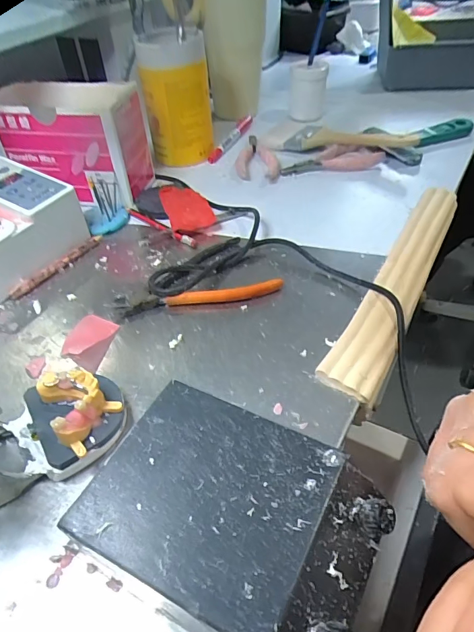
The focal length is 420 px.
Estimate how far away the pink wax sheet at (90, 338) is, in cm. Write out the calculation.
Edge pixels: (61, 354), (119, 325)
Real span across the view: about 5.4 cm
Span in the image = sqrt((119 - 61)^2 + (354 - 325)^2) = 65 px
Depth = focal length * real span / span in the image = 420 * 5.4 / 65 = 34.9 cm
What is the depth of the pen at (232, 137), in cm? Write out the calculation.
Edge pixels: (252, 117), (208, 163)
Real span across the view: about 8.9 cm
Span in the image = sqrt((252 - 208)^2 + (163 - 117)^2) = 64 px
Depth = focal length * real span / span in the image = 420 * 8.9 / 64 = 58.4 cm
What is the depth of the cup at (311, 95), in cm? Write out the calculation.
Edge pixels: (315, 59), (312, 122)
Real span across the view: about 9.5 cm
Span in the image = sqrt((315 - 312)^2 + (122 - 59)^2) = 63 px
Depth = focal length * real span / span in the image = 420 * 9.5 / 63 = 63.3 cm
